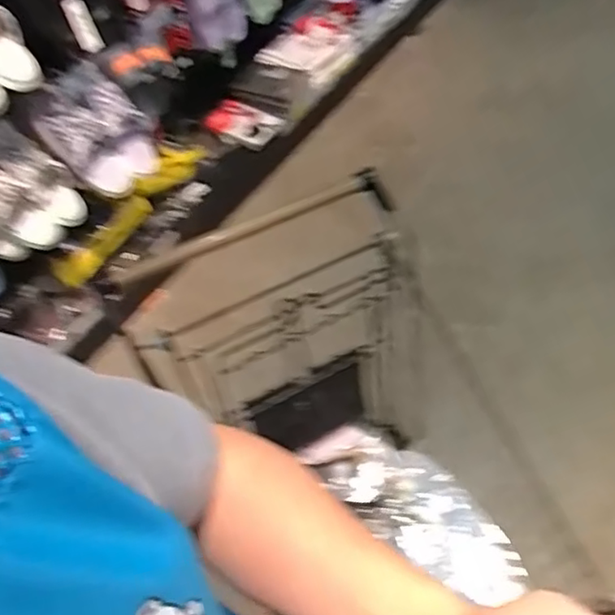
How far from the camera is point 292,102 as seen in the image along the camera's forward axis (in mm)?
1970

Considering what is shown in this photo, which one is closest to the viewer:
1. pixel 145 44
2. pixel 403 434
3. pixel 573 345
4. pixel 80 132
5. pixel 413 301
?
pixel 413 301

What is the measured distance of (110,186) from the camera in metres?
1.39

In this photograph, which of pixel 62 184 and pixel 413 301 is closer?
pixel 413 301

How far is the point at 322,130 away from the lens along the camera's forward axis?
2110mm

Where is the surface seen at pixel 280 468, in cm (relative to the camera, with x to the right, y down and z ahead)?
(-1.8, 11.0, 40.9)

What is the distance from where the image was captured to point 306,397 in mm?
986

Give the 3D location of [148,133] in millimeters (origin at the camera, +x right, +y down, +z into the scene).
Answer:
(-367, -398, 1418)

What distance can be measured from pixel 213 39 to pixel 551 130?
1117 mm

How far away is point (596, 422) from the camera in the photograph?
169.7 centimetres

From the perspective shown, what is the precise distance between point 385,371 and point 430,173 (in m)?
1.16

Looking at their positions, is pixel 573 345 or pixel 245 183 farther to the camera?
pixel 245 183

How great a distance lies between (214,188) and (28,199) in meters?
0.68

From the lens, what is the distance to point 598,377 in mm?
1666

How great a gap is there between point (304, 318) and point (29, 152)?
0.76 metres

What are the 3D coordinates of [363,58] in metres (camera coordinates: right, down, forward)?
(0.196, -0.869, 2.183)

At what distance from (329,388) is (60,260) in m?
0.87

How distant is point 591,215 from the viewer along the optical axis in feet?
6.29

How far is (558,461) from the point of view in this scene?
174.9cm

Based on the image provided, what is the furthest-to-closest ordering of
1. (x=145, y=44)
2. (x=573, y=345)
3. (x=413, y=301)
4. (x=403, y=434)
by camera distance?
(x=573, y=345) → (x=145, y=44) → (x=403, y=434) → (x=413, y=301)

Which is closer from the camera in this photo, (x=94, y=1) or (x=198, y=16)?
(x=94, y=1)

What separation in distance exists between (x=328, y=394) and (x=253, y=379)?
15.3cm

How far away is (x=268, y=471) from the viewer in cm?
40.6
